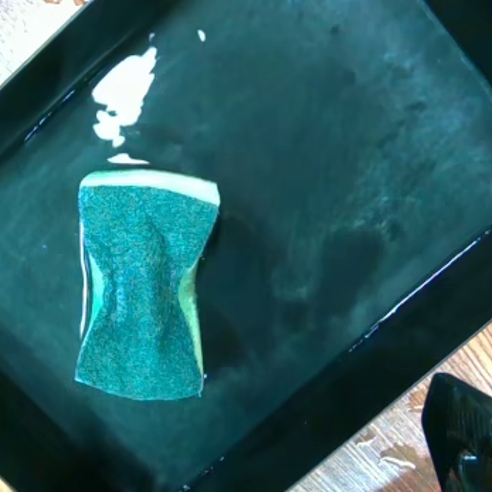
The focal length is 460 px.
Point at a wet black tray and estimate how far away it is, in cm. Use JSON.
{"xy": [396, 114], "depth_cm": 20.4}
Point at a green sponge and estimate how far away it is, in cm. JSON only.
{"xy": [146, 207], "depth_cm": 17.0}
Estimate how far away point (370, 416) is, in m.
0.183
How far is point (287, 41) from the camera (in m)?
0.198
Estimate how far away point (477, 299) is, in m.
0.188
